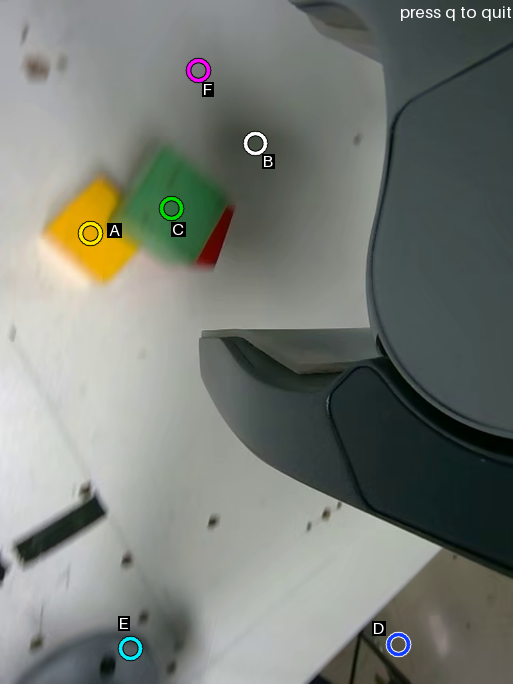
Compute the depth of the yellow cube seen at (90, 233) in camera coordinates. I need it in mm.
223 millimetres.

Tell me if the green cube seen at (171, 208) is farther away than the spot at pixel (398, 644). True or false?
False.

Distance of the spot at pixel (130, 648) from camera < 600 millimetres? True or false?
True.

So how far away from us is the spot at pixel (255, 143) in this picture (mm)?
284 millimetres.

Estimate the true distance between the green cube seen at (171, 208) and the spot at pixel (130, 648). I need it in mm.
297 millimetres.

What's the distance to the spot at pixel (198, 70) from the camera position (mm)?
257 millimetres.

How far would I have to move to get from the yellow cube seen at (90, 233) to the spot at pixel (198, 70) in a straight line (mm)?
127 millimetres.

